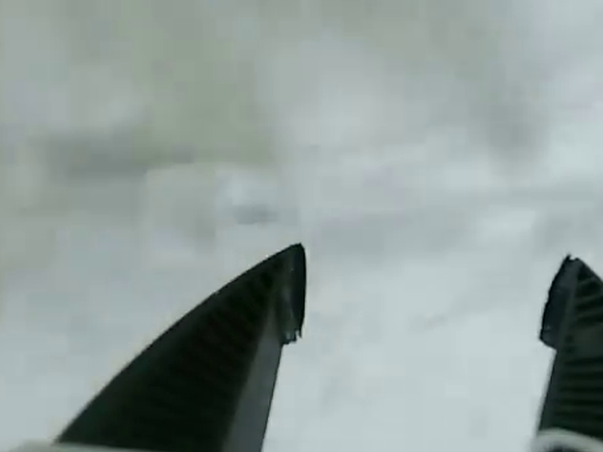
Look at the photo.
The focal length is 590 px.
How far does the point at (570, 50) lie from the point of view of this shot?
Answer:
Around 5.2 in
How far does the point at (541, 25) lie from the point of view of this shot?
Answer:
Around 5.1 in
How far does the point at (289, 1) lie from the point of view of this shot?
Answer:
Around 5.3 in
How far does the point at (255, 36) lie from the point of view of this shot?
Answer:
Around 5.4 in
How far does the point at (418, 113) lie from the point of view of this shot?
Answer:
Around 5.6 in
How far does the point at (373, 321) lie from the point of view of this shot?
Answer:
Around 6.5 in
